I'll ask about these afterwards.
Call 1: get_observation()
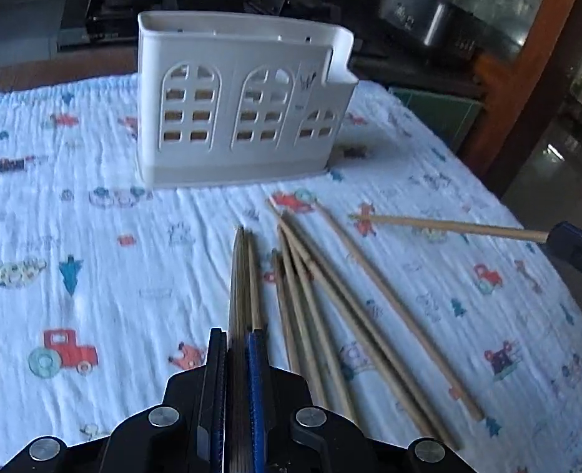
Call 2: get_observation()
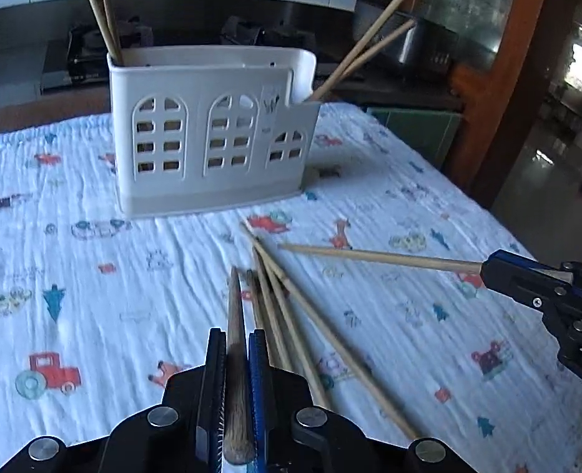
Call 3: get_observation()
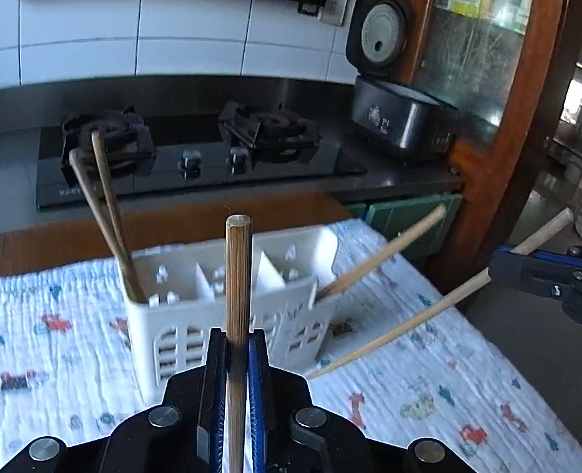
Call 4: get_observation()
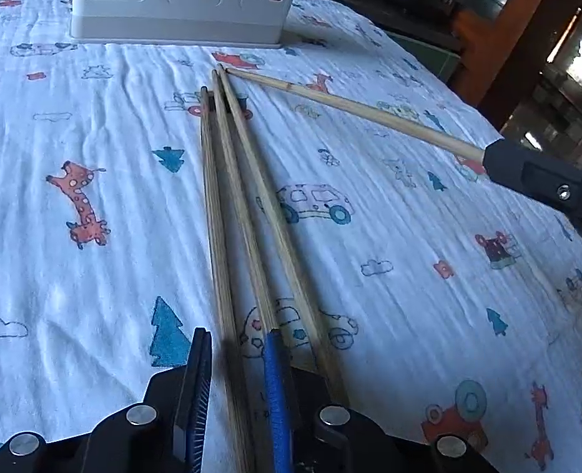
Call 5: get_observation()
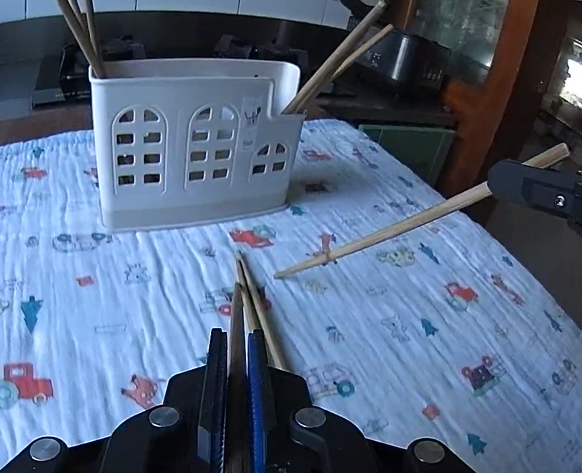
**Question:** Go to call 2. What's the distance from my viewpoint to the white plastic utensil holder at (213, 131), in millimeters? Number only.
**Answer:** 312

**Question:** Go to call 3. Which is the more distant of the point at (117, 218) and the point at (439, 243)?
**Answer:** point at (439, 243)

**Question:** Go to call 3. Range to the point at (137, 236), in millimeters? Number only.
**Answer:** 539

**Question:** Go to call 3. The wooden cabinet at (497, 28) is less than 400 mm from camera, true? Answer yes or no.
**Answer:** No

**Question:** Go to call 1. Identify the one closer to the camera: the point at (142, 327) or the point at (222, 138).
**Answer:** point at (142, 327)

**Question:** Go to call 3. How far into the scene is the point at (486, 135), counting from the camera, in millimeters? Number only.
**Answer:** 1081

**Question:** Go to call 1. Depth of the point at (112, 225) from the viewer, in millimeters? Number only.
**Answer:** 284

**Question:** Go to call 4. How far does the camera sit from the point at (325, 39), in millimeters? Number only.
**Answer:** 407

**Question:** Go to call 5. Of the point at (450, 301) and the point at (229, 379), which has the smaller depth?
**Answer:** point at (229, 379)

